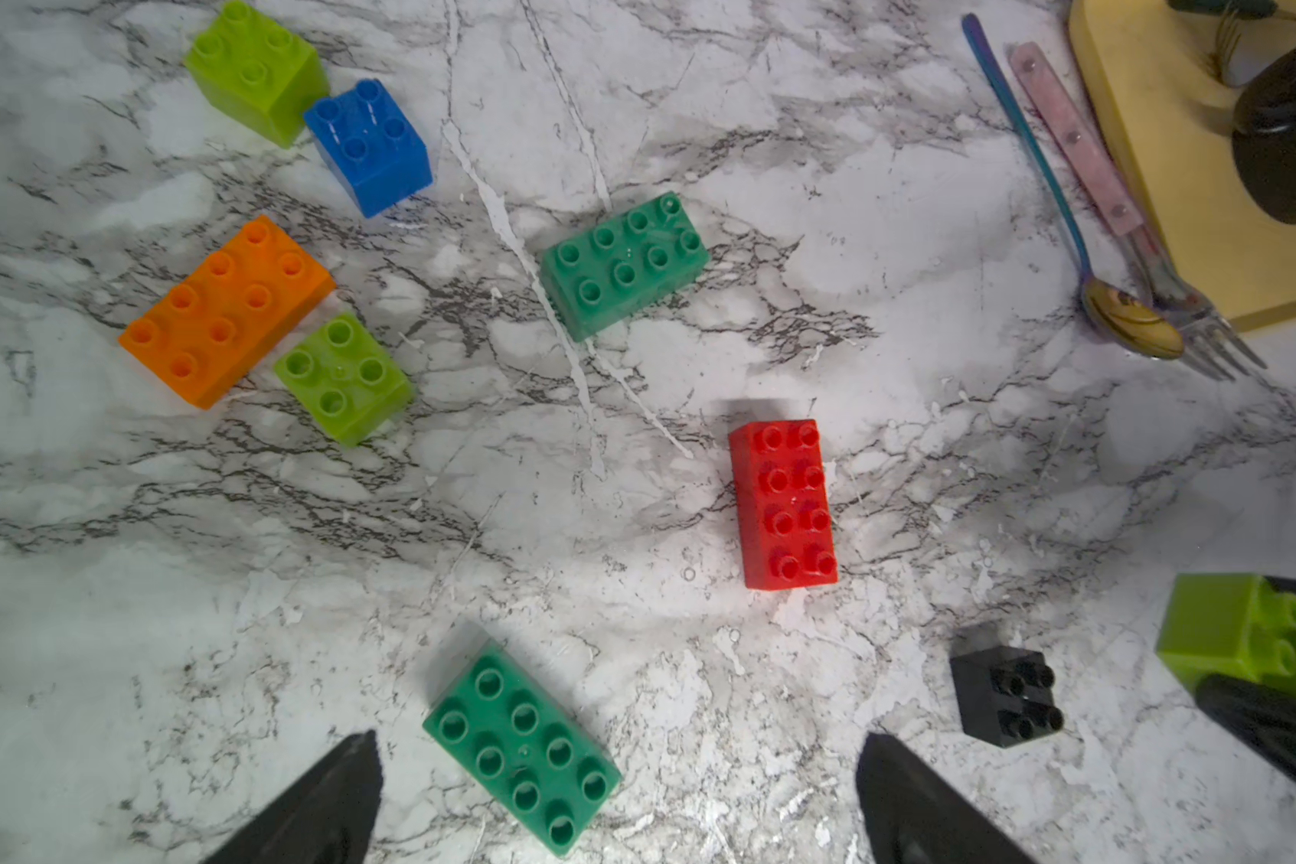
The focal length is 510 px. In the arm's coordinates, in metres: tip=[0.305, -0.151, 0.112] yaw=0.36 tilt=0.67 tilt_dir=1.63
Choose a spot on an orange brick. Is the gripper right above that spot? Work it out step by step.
Orange brick: at (226, 310)
Spot straight below the gripper: (548, 658)
Error right in the image ≈ -0.115 m
Error up in the image ≈ 0.115 m
Image right, in the arm's axes = (cos(yaw), sin(yaw)) = (cos(0.36), sin(0.36)) = (0.936, 0.352)
Image up, in the arm's axes = (-sin(yaw), cos(yaw)) = (-0.352, 0.936)
Move = error right · image right + error up · image up = -0.115 · (0.936, 0.352) + 0.115 · (-0.352, 0.936) = (-0.148, 0.067) m
Goal = tip + move = (0.305, -0.151) + (-0.148, 0.067) = (0.157, -0.084) m
Length of the move = √((-0.148)² + 0.067²) = 0.162 m
Lined up (within 0.02 m)? 0.162 ≥ 0.02, so no
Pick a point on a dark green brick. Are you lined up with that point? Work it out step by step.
Dark green brick: at (521, 747)
Spot straight below the gripper: (548, 658)
Error right in the image ≈ -0.010 m
Error up in the image ≈ -0.023 m
Image right, in the arm's axes = (cos(yaw), sin(yaw)) = (cos(0.36), sin(0.36)) = (0.936, 0.352)
Image up, in the arm's axes = (-sin(yaw), cos(yaw)) = (-0.352, 0.936)
Move = error right · image right + error up · image up = -0.010 · (0.936, 0.352) + (-0.023) · (-0.352, 0.936) = (-0.001, -0.025) m
Goal = tip + move = (0.305, -0.151) + (-0.001, -0.025) = (0.304, -0.176) m
Length of the move = √((-0.001)² + (-0.025)²) = 0.025 m
Lined up (within 0.02 m)? 0.025 ≥ 0.02, so no
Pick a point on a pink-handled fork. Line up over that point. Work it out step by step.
Pink-handled fork: at (1101, 167)
Spot straight below the gripper: (548, 658)
Error right in the image ≈ 0.295 m
Error up in the image ≈ 0.233 m
Image right, in the arm's axes = (cos(yaw), sin(yaw)) = (cos(0.36), sin(0.36)) = (0.936, 0.352)
Image up, in the arm's axes = (-sin(yaw), cos(yaw)) = (-0.352, 0.936)
Move = error right · image right + error up · image up = 0.295 · (0.936, 0.352) + 0.233 · (-0.352, 0.936) = (0.194, 0.322) m
Goal = tip + move = (0.305, -0.151) + (0.194, 0.322) = (0.499, 0.171) m
Length of the move = √(0.194² + 0.322²) = 0.376 m
Lined up to begin with (within 0.02 m)? 0.376 ≥ 0.02, so no
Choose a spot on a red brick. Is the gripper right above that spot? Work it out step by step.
Red brick: at (781, 506)
Spot straight below the gripper: (548, 658)
Error right in the image ≈ 0.089 m
Error up in the image ≈ 0.054 m
Image right, in the arm's axes = (cos(yaw), sin(yaw)) = (cos(0.36), sin(0.36)) = (0.936, 0.352)
Image up, in the arm's axes = (-sin(yaw), cos(yaw)) = (-0.352, 0.936)
Move = error right · image right + error up · image up = 0.089 · (0.936, 0.352) + 0.054 · (-0.352, 0.936) = (0.064, 0.082) m
Goal = tip + move = (0.305, -0.151) + (0.064, 0.082) = (0.369, -0.069) m
Length of the move = √(0.064² + 0.082²) = 0.104 m
Lined up (within 0.02 m)? 0.104 ≥ 0.02, so no
